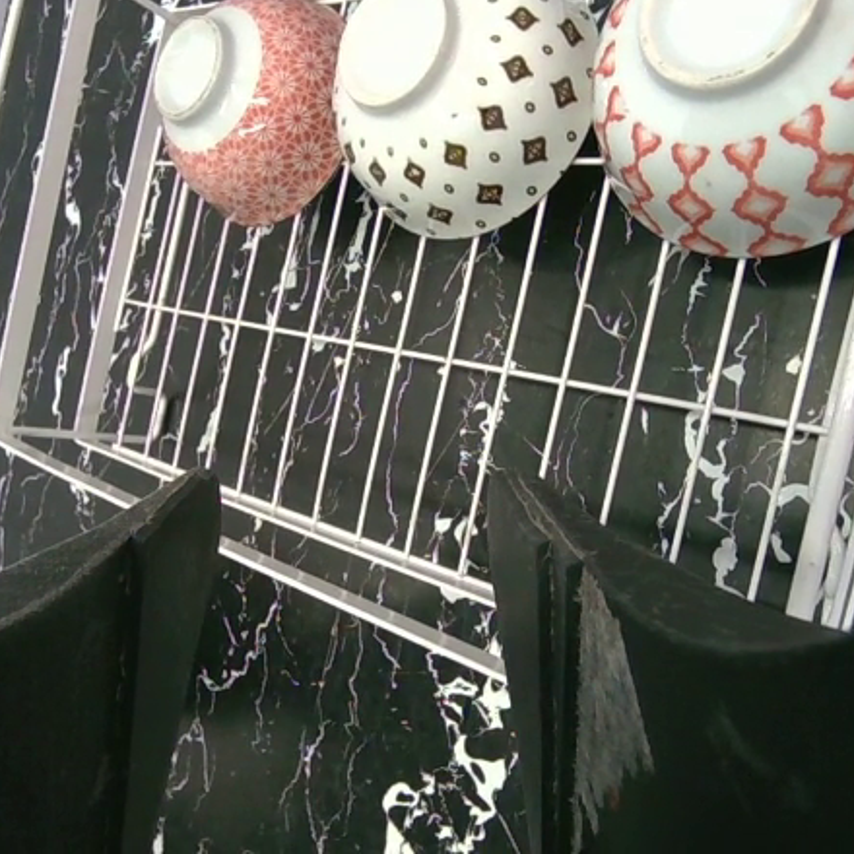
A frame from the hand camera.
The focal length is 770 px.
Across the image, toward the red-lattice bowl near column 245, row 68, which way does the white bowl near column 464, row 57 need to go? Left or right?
Left
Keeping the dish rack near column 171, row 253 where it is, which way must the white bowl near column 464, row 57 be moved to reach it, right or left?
Left
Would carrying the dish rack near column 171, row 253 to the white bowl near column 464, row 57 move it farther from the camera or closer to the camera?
Closer
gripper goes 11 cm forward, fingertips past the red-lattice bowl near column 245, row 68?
Nope
